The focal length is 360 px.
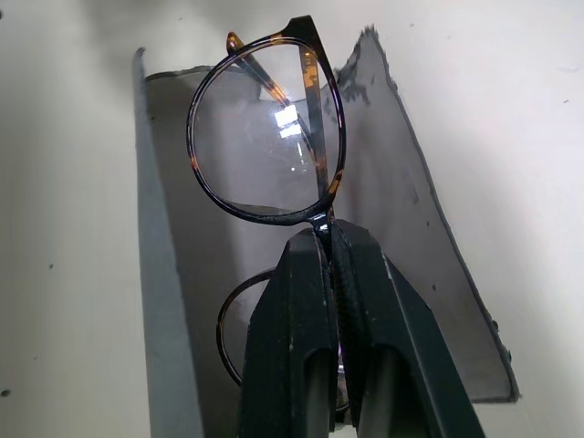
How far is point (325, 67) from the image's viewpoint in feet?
0.37

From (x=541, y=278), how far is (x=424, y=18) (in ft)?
0.57

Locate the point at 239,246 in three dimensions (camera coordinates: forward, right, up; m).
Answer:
(0.138, -0.019, -0.011)

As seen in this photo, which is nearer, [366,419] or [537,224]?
[366,419]

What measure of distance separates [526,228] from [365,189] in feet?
0.27

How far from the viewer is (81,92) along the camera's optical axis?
7.05 inches

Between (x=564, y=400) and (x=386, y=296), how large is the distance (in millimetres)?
124

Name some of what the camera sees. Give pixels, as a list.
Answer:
- glasses (265, 137)

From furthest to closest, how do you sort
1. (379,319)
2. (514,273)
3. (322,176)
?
(514,273) > (322,176) > (379,319)

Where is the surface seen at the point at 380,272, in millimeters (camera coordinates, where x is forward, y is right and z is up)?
(71, 18, -11)

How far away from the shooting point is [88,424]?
0.396 feet

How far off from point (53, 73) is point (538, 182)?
0.839ft

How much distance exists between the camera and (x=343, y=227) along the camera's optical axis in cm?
9.0

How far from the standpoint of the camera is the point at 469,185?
177mm

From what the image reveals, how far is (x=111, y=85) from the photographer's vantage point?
0.596 ft

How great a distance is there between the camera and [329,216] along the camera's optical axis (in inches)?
4.07

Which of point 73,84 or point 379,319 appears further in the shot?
point 73,84

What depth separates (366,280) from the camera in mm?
69
